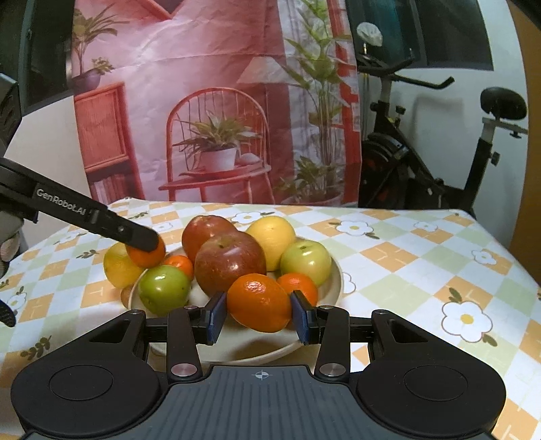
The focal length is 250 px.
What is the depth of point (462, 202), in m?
0.759
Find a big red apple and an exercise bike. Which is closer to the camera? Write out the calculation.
Big red apple: pixel (230, 256), depth: about 18.9 cm
Exercise bike: pixel (397, 179), depth: about 107.0 cm
Compare the depths: 18.9 < 107.0
Closer to the camera: big red apple
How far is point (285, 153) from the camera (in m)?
1.026
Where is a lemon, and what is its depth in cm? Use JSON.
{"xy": [273, 233], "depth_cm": 24.1}
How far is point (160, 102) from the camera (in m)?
0.763
